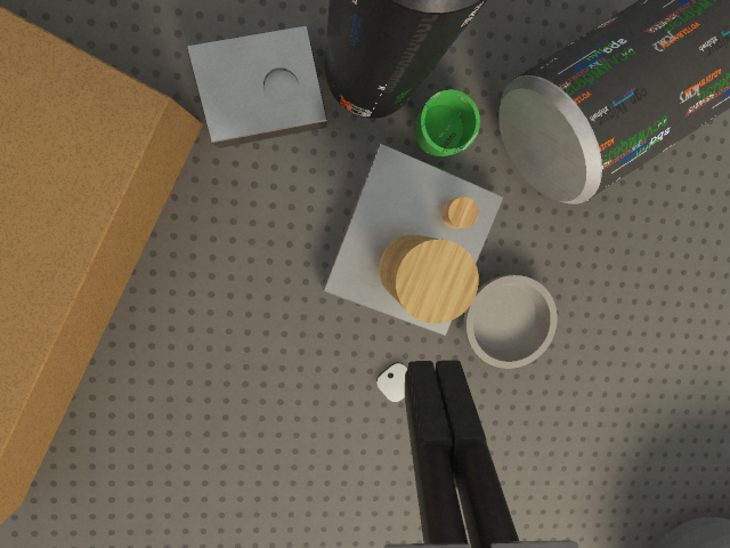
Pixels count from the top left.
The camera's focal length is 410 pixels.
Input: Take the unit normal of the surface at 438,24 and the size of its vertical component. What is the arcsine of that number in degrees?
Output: 0°
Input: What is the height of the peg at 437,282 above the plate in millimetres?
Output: 51 millimetres
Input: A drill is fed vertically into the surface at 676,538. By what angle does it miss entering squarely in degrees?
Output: 65°
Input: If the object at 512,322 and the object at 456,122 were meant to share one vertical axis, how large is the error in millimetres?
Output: 124 millimetres
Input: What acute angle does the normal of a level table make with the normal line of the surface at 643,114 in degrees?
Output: 12°
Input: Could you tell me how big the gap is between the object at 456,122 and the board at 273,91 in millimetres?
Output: 51 millimetres
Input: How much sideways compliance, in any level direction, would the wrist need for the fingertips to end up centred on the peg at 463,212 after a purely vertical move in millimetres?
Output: 75 millimetres
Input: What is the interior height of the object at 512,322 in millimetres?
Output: 12 millimetres
